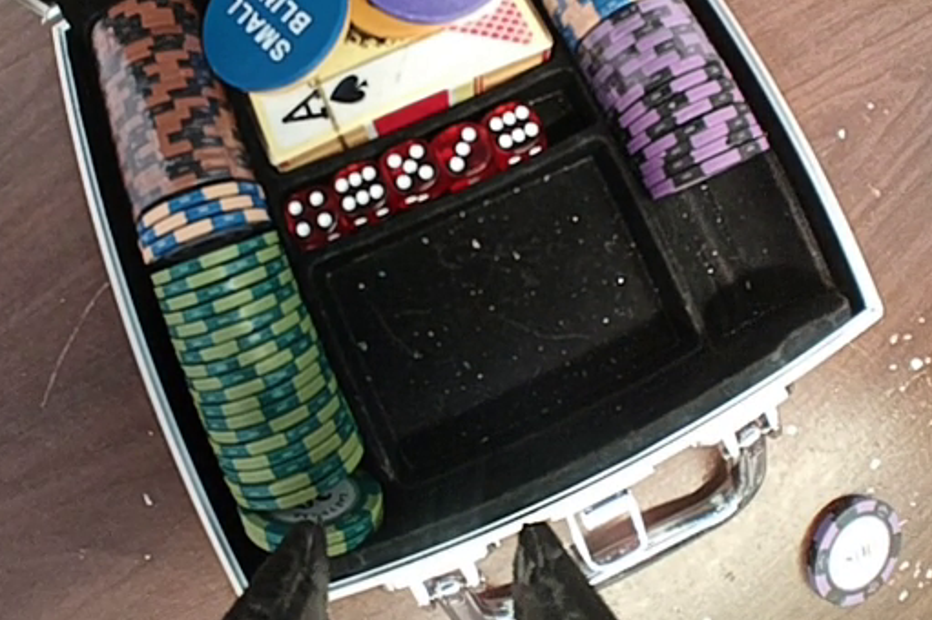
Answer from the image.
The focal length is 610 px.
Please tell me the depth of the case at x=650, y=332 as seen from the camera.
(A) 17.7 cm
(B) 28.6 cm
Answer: A
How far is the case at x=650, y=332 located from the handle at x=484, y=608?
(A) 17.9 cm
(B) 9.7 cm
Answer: B
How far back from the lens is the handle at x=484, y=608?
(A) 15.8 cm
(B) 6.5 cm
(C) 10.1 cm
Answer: A
